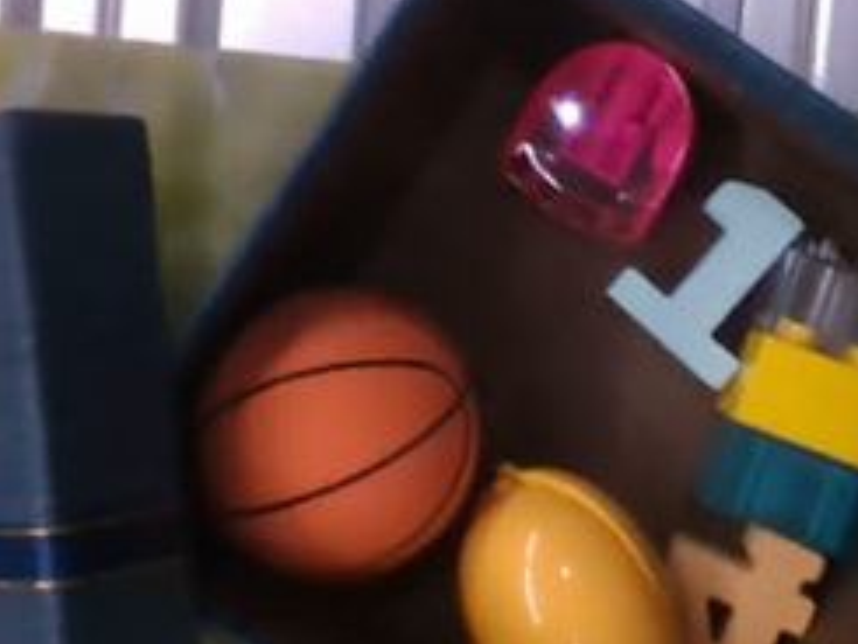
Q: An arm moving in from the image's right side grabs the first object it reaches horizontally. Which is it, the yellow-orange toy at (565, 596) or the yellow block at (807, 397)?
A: The yellow block
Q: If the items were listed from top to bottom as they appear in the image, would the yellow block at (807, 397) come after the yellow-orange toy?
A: No
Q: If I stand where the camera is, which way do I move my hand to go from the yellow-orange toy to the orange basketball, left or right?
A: Left
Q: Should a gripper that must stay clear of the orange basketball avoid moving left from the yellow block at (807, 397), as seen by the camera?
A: Yes
